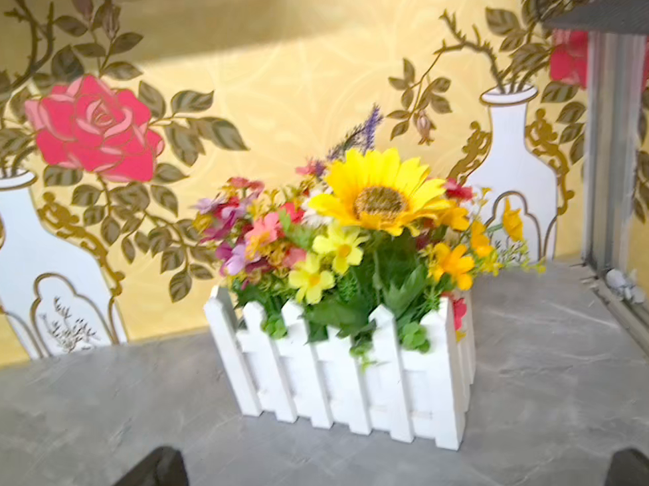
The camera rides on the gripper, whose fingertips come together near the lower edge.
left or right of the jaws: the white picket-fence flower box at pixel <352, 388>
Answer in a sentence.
I'm going with left.
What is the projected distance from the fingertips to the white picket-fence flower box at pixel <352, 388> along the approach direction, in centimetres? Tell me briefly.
19.5 centimetres.
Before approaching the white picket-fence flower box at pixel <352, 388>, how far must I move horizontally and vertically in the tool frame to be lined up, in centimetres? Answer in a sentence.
You'd move 3.1 centimetres left and 18.1 centimetres down.
